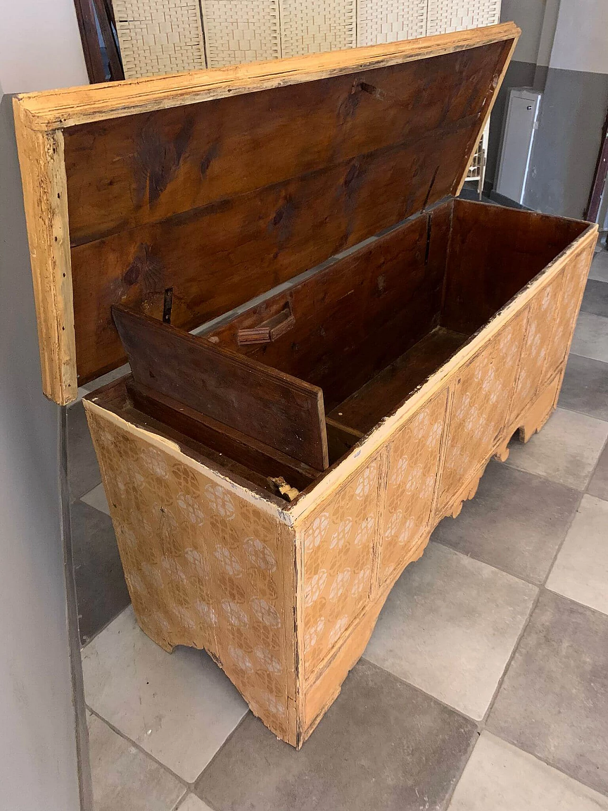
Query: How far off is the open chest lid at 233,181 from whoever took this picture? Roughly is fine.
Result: 2.04 m
